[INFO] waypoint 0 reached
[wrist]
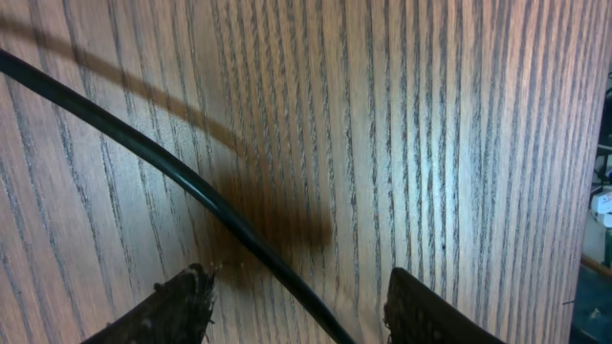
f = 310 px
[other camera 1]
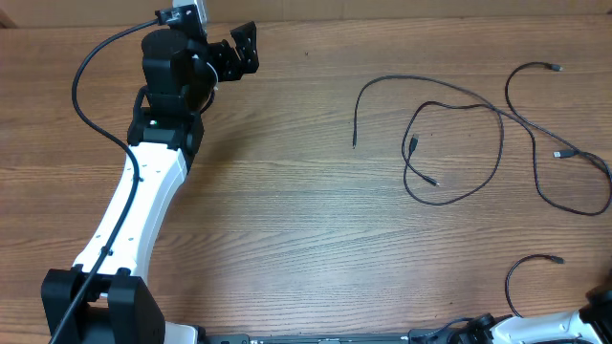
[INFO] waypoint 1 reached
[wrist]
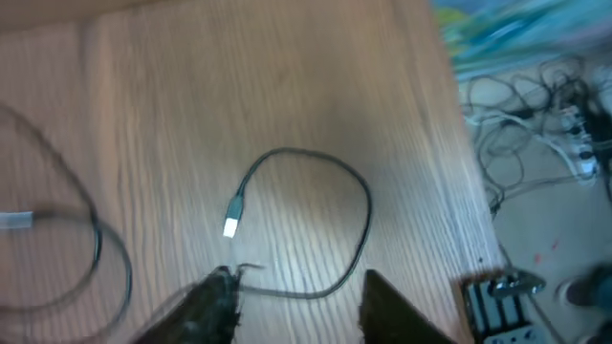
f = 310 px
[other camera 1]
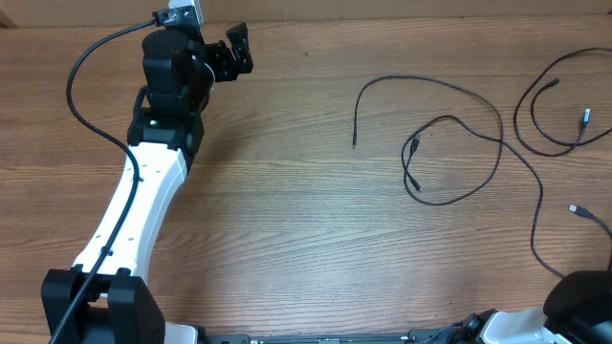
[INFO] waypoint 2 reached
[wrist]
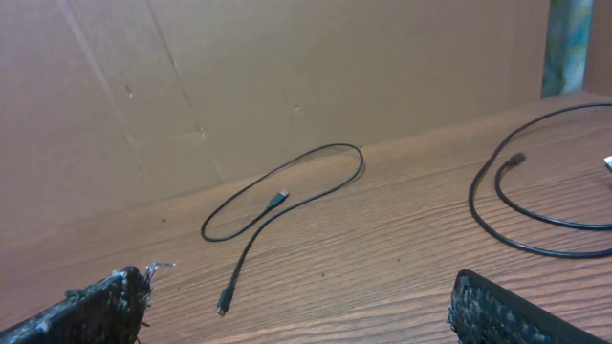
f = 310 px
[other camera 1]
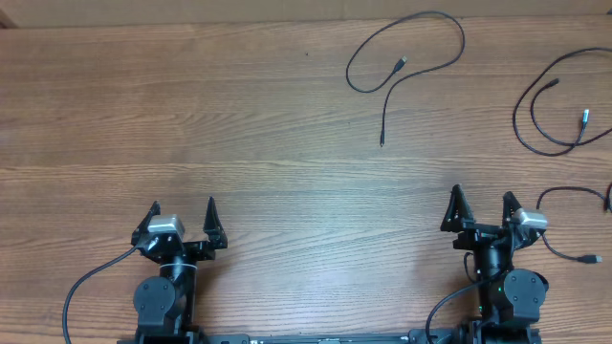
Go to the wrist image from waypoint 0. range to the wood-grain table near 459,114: 11.2cm
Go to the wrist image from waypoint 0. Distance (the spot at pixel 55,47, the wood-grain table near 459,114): 13.2cm
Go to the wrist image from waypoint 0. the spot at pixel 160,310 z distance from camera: 6.6cm
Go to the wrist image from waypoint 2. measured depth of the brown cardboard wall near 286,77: 57.5cm
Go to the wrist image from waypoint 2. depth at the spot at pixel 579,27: 55.9cm
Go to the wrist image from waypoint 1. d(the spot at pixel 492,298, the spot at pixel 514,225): 101.1cm
